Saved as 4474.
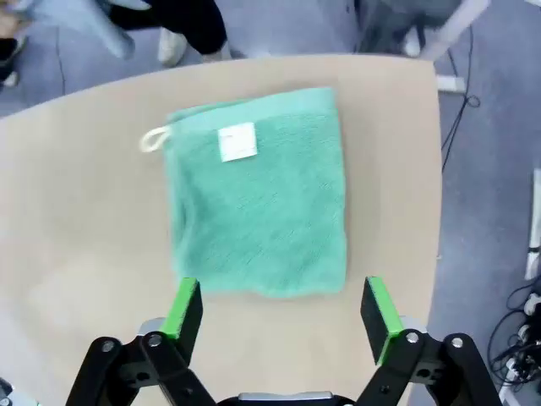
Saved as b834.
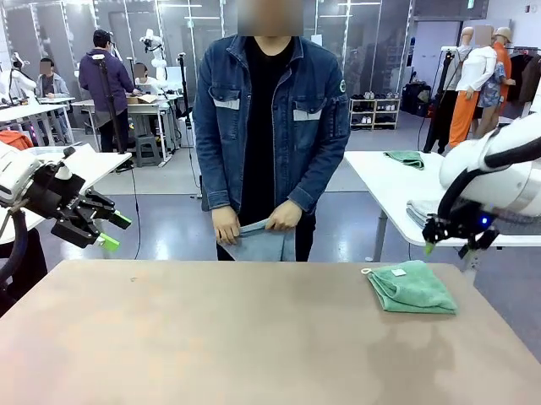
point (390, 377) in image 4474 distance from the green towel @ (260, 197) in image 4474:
22 centimetres
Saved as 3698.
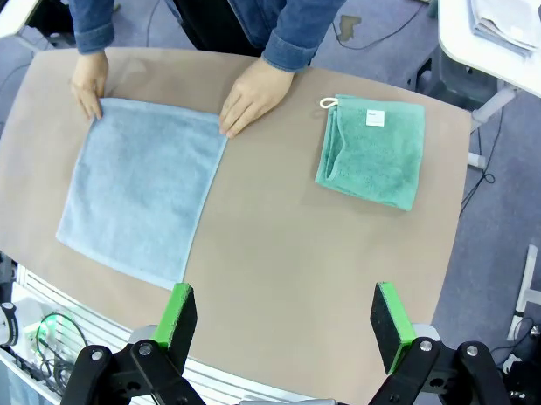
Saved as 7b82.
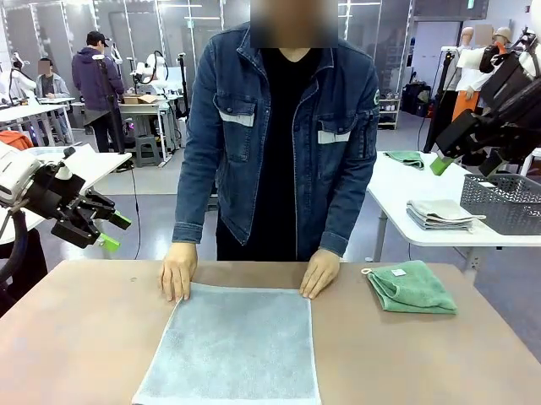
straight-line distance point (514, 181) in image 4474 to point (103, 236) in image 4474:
146 centimetres
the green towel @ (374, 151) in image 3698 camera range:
52 centimetres
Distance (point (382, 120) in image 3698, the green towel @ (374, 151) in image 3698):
6 centimetres
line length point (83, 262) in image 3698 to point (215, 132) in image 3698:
40 centimetres
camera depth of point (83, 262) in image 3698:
60 centimetres
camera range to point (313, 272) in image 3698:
53 centimetres
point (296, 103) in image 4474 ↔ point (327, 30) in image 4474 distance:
107 centimetres
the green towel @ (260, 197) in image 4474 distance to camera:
28 centimetres
